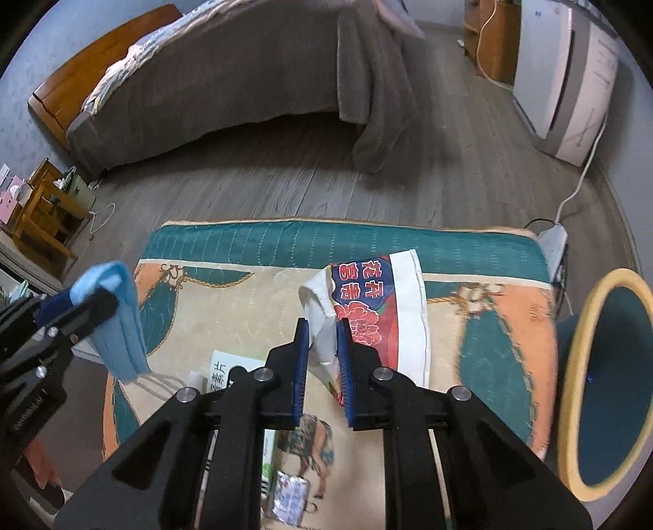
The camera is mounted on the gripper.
- Give the pixel coordinates of the bed.
- <228, 78>
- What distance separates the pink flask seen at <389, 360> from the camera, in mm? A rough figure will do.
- No pink flask in view, so I can't say.
